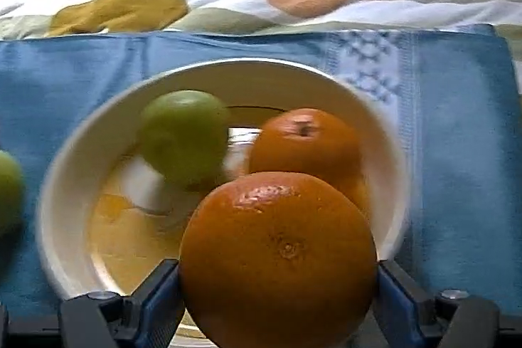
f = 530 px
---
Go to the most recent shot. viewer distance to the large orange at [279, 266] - 118 millimetres
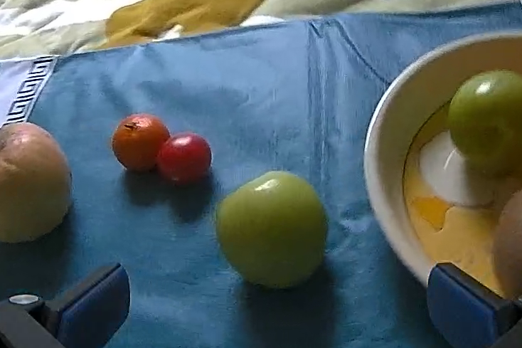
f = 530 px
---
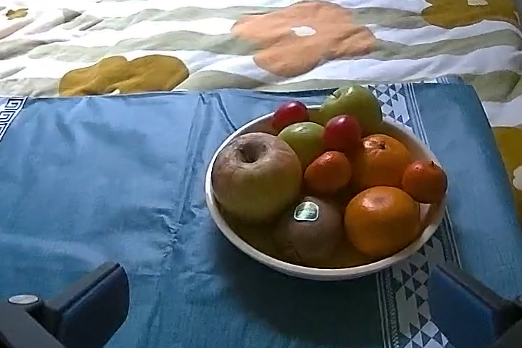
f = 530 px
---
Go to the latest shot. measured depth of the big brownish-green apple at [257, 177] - 396 millimetres
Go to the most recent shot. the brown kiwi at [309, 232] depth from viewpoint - 382 millimetres
